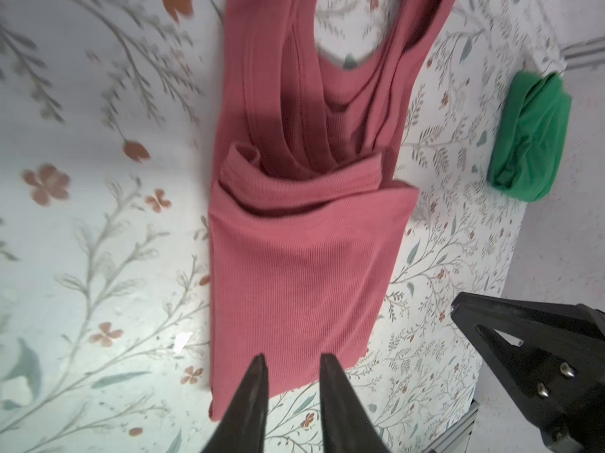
**Starting from the current fingertip position, how should the arm move in the gripper frame to reach the ribbed pink cloth at pixel (x=312, y=210) in inches? Format: JSON Use signs: + is right and down and forward.**
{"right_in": 0.4, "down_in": -1.1, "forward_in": 3.0}

